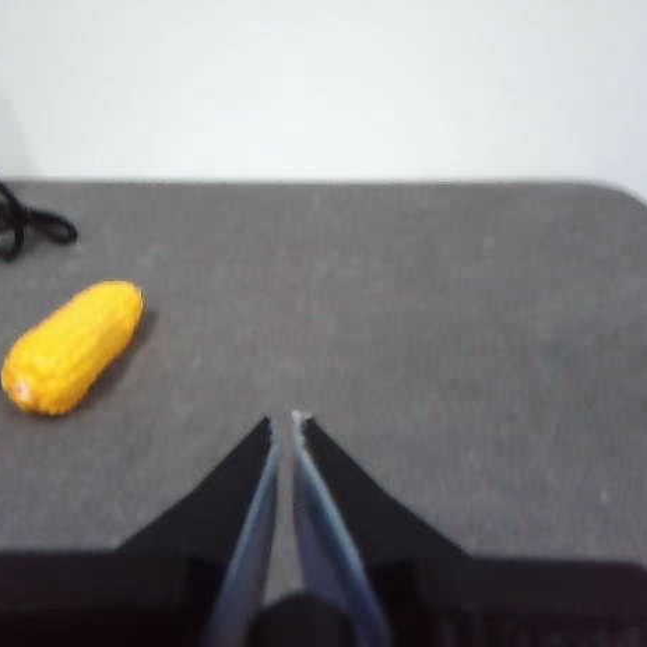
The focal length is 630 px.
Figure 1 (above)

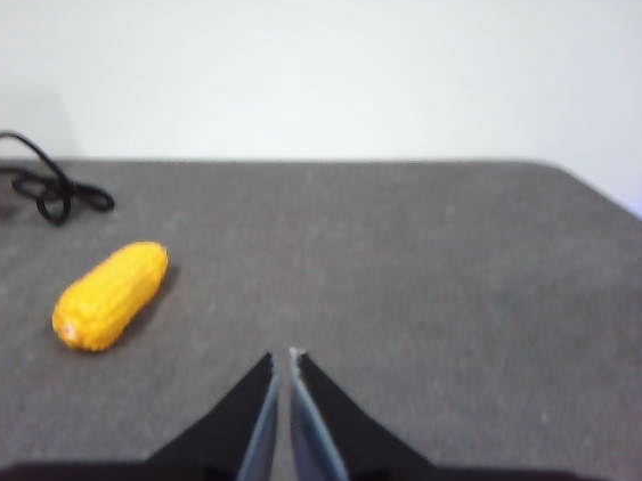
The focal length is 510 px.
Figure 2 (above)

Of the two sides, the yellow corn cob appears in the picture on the left.
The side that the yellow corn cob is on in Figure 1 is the left.
